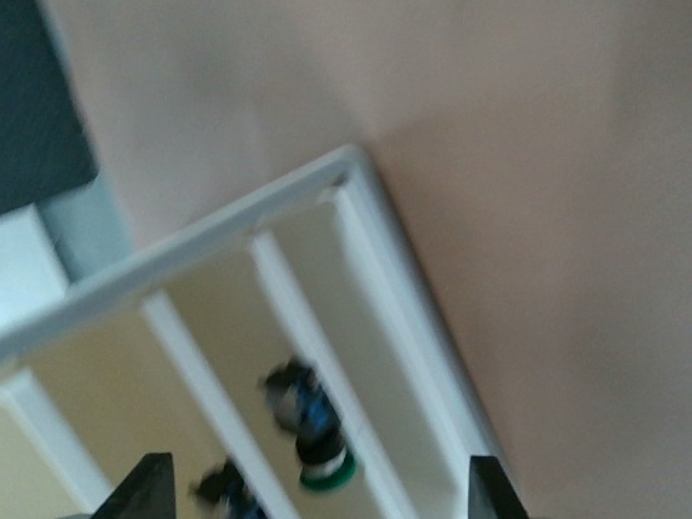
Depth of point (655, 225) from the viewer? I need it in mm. 241 millimeters.
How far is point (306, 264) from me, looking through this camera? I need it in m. 0.340 meters.
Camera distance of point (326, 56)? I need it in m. 0.340 meters.
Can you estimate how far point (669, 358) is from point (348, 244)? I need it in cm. 19.1 centimeters.
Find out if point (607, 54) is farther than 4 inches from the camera Yes.
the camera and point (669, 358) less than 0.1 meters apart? No.
